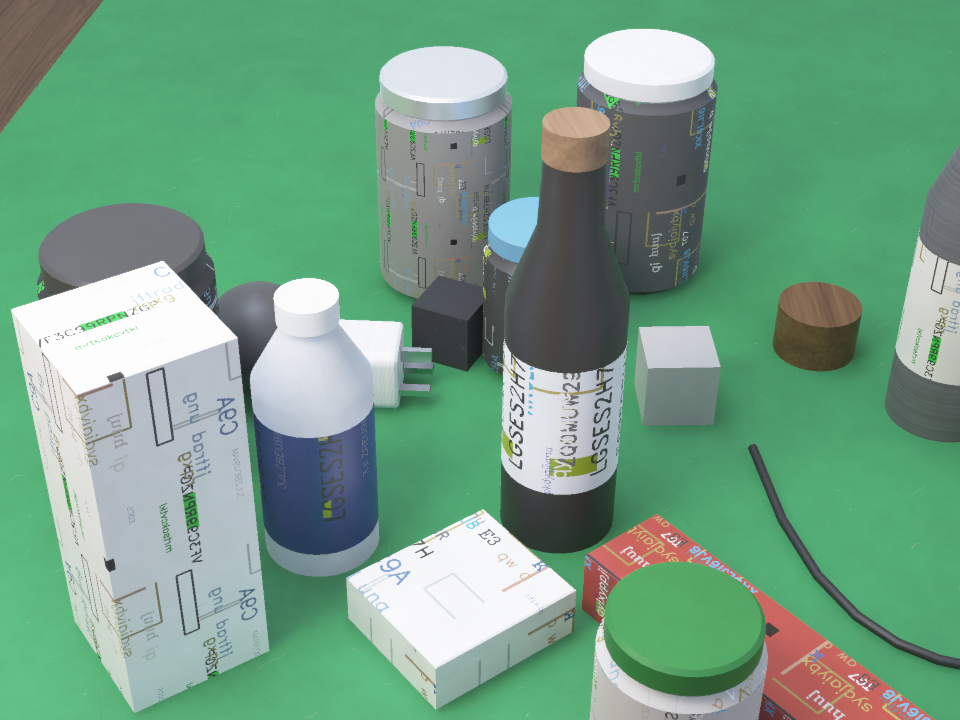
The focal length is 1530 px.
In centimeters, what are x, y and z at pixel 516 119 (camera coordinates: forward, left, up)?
(118.5, -2.8, 18.7)

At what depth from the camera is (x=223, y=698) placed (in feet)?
2.316

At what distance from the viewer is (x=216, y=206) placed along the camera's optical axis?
1.072 m

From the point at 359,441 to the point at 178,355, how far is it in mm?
145

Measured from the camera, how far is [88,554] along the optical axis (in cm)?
66.8

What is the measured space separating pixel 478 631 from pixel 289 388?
0.142m

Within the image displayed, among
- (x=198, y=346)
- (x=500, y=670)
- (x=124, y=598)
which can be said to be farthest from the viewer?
(x=500, y=670)

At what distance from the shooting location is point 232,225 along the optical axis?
1051 millimetres

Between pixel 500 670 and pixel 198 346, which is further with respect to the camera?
pixel 500 670

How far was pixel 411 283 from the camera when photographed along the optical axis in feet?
3.163

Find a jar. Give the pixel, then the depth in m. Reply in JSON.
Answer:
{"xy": [440, 163], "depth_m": 0.909}

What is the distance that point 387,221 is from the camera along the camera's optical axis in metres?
0.954

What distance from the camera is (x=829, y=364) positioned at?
0.916m

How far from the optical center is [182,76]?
1242 mm

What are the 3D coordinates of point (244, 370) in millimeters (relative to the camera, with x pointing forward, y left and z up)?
(855, 132, -6)

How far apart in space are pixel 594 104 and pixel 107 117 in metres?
0.445

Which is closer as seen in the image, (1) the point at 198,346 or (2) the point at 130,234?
(1) the point at 198,346

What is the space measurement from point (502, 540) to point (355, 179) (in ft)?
1.404
